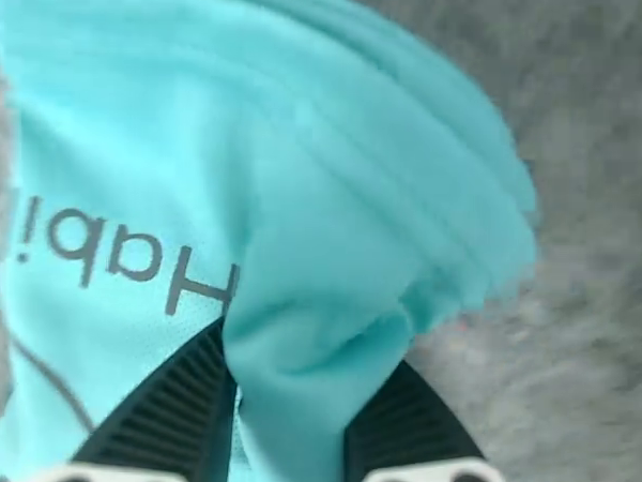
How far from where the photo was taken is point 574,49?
12.6cm

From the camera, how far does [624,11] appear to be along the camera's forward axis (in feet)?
0.401

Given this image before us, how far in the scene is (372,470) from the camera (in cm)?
8.1

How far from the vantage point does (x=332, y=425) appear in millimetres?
97

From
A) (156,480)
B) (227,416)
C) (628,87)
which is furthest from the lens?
(628,87)

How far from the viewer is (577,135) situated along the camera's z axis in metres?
0.131

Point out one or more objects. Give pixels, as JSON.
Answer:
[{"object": "teal shirt", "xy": [291, 182]}]

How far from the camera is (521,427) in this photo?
0.152m

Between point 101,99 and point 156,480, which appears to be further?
point 101,99

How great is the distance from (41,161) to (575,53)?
5.83 inches

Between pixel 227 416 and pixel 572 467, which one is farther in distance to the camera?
pixel 572 467

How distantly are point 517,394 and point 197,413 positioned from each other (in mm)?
102

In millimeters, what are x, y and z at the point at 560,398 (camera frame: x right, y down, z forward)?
(73, 48, 148)

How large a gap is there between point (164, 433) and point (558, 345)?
114mm

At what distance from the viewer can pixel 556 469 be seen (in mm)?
154

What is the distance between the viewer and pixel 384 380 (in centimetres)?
10.4

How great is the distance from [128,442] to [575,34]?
0.139 m

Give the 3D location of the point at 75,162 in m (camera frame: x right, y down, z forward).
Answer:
(-0.068, -0.022, 0.135)
